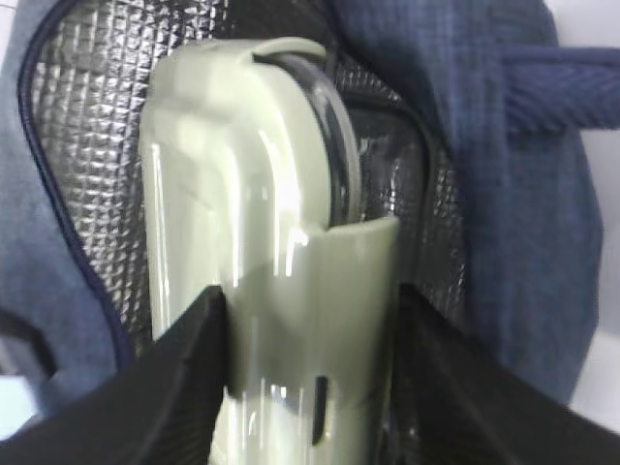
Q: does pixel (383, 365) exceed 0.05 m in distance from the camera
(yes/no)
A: Yes.
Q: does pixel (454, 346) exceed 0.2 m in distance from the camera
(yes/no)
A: No.
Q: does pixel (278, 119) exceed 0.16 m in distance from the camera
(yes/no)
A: No.
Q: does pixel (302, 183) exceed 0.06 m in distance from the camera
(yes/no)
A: Yes.
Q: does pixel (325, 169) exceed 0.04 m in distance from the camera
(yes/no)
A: Yes.
